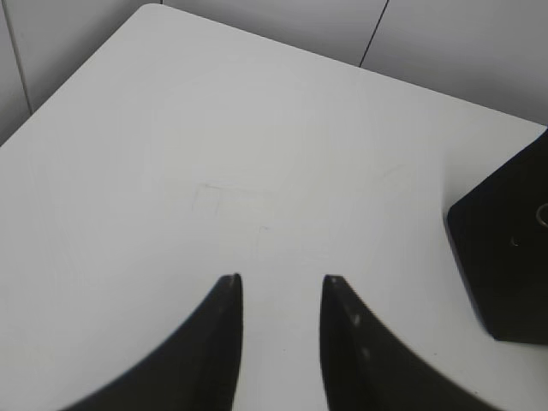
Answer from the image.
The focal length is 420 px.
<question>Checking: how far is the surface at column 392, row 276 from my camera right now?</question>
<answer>41.9 cm.</answer>
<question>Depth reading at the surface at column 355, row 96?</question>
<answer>62.0 cm.</answer>
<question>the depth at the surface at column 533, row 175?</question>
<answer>38.6 cm.</answer>
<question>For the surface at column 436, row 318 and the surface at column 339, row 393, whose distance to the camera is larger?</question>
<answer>The surface at column 436, row 318.</answer>
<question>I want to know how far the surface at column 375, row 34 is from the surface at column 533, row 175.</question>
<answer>40.8 cm.</answer>
